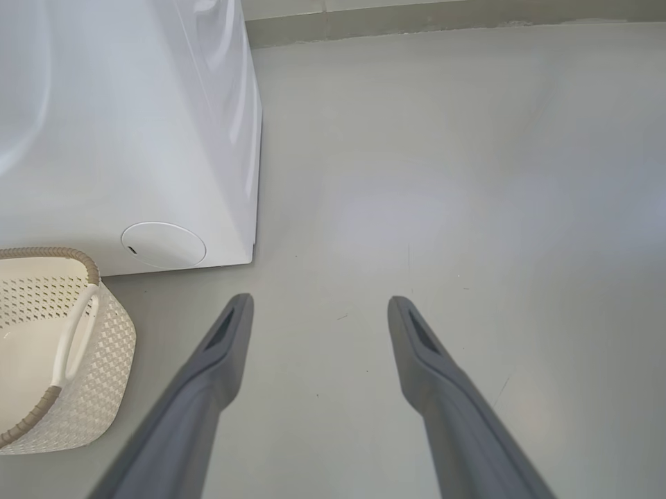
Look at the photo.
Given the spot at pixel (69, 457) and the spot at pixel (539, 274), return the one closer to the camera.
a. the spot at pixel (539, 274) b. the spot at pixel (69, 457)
b.
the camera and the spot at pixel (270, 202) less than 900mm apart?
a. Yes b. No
a.
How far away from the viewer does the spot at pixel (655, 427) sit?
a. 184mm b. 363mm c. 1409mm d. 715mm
b.
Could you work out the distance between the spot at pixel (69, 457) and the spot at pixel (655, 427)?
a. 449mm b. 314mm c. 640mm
c.
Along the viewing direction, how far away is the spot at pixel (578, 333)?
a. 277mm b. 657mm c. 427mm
c.
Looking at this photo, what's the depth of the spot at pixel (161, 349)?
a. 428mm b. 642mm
a.
